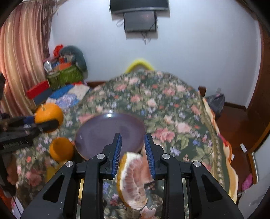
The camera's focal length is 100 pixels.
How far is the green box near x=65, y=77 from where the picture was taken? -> 1253 millimeters
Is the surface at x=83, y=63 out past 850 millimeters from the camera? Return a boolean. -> true
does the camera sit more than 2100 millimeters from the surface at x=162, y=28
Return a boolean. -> false
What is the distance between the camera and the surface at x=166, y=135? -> 262 millimeters
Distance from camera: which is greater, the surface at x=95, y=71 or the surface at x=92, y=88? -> the surface at x=95, y=71
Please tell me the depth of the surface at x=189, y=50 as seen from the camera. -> 1014 millimeters
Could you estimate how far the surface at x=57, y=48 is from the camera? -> 1297 millimeters
